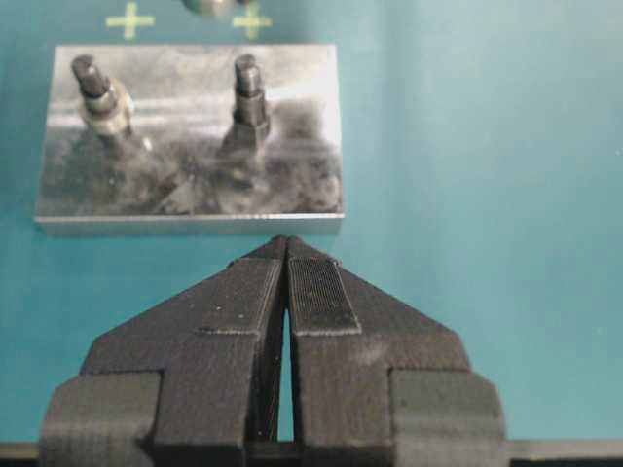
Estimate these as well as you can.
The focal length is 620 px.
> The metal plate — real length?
Approx. 5.7in
